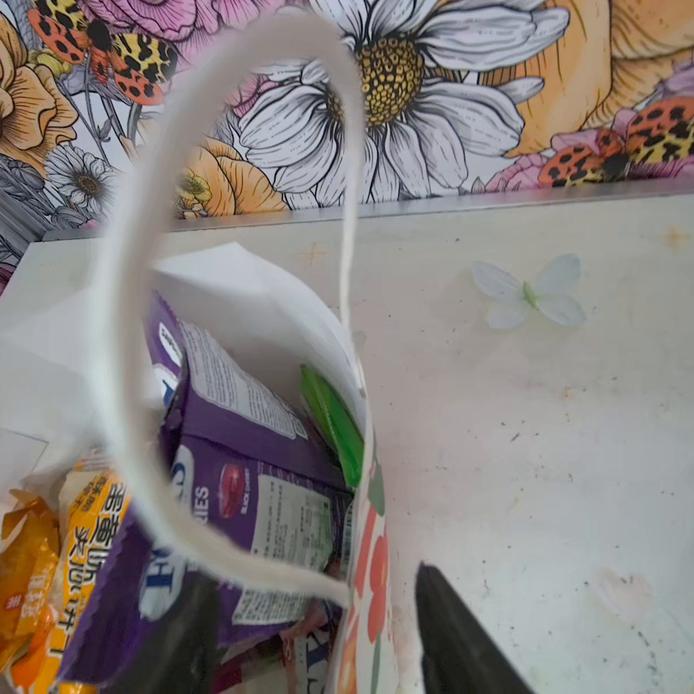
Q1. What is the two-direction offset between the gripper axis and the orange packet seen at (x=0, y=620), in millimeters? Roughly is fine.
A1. Left by 138 mm / down by 80 mm.

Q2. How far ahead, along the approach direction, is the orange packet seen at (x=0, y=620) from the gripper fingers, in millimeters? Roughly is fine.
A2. Approximately 40 mm.

